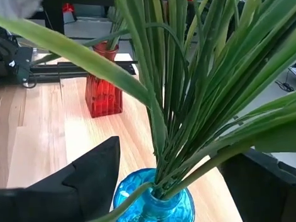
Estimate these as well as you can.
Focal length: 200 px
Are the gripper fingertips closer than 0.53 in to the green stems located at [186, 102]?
no
